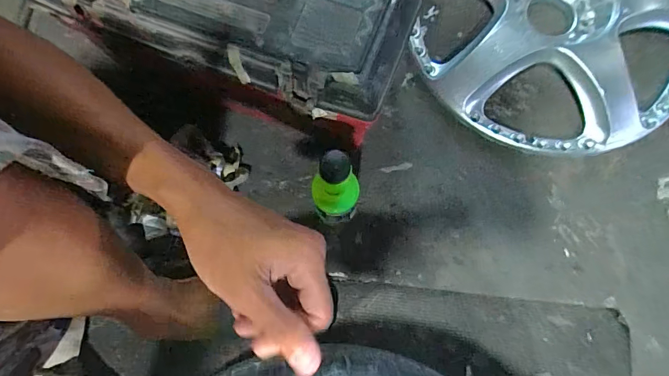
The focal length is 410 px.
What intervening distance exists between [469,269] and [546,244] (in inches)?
4.47

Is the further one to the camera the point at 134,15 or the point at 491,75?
the point at 491,75

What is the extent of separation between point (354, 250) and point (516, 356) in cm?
25.0

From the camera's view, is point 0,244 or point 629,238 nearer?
point 0,244

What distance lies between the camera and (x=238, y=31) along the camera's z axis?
1.333ft

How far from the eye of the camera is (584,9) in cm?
61.2

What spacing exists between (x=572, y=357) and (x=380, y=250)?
0.280 meters

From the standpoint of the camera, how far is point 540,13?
0.648m

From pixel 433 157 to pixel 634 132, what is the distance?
279mm

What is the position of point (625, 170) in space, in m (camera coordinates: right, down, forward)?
(0.415, -0.024, 0.579)

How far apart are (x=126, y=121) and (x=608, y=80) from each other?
0.623m

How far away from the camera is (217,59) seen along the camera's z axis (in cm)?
42.6

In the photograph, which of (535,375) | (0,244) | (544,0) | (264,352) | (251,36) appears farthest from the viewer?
(544,0)

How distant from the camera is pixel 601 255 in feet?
1.841

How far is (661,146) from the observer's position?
0.580 m

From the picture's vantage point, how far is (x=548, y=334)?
53.2 cm

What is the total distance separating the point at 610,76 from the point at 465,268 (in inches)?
13.61

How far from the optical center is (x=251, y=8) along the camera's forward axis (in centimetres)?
41.3

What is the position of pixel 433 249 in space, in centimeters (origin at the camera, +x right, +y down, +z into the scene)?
(13.7, 8.5, 55.9)

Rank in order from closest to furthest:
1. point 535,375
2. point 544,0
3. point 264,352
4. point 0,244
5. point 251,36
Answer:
point 0,244 < point 264,352 < point 251,36 < point 535,375 < point 544,0

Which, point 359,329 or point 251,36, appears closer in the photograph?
point 251,36

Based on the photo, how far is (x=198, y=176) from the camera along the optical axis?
267 mm

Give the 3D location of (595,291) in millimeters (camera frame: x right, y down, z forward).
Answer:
(350, 139, 545)
